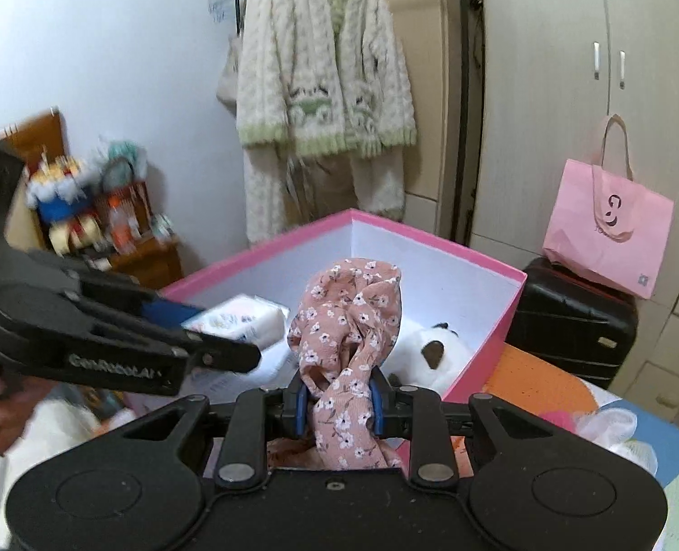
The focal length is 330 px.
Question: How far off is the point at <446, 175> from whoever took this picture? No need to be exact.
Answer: 110 cm

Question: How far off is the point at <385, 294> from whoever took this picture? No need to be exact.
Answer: 14 cm

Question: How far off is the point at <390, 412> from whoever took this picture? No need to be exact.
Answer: 9 cm

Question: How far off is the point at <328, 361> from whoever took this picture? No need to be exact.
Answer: 12 cm

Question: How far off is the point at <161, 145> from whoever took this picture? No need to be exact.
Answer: 114 cm

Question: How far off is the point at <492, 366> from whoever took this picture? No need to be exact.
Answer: 29 cm

